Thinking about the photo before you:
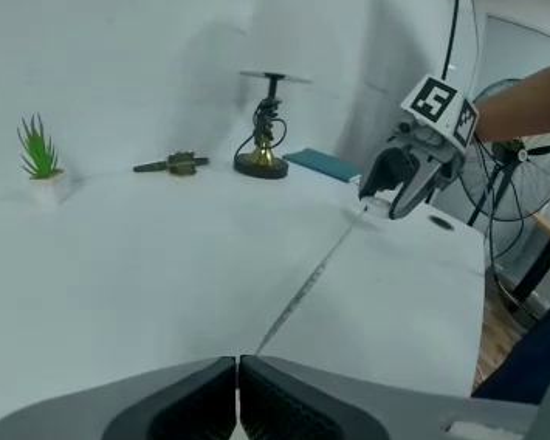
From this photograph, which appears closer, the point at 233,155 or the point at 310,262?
the point at 310,262

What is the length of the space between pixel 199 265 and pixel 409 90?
68.66 inches

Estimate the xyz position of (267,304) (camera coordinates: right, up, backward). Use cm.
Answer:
(-0.6, -7.9, -21.1)

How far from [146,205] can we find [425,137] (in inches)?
16.34

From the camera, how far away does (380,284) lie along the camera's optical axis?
10.58 inches

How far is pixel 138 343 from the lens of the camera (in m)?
0.146

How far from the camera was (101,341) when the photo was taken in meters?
0.136

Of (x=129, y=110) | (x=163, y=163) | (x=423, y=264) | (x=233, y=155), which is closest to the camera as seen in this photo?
(x=423, y=264)

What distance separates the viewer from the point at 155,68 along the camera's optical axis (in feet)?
1.238

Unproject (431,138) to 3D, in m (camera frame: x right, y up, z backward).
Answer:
(0.213, 0.111, -0.289)

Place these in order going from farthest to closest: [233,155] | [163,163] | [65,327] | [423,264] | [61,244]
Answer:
[233,155]
[163,163]
[423,264]
[61,244]
[65,327]

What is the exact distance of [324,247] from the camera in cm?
31.8

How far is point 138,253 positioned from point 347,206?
384 mm

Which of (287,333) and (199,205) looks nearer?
(287,333)

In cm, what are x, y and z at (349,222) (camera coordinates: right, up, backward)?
(13.0, -0.3, -40.6)

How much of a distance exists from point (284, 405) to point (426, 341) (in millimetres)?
209

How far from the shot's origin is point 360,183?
0.355 meters

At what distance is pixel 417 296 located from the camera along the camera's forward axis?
0.261 m

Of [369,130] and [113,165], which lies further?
[369,130]

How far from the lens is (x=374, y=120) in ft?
3.792

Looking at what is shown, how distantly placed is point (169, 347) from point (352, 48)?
1.062 metres

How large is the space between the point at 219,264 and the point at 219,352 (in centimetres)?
10.5

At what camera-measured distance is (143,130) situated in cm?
41.5
